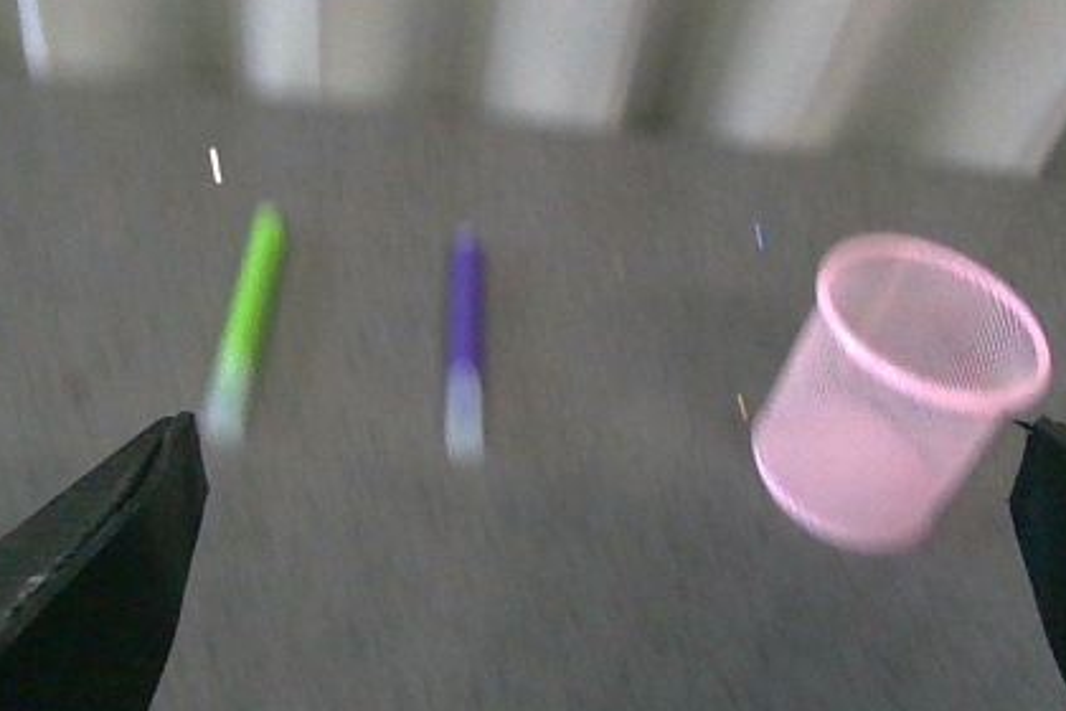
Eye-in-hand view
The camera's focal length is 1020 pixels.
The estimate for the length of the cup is 13 cm.
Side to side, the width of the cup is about 8 cm.
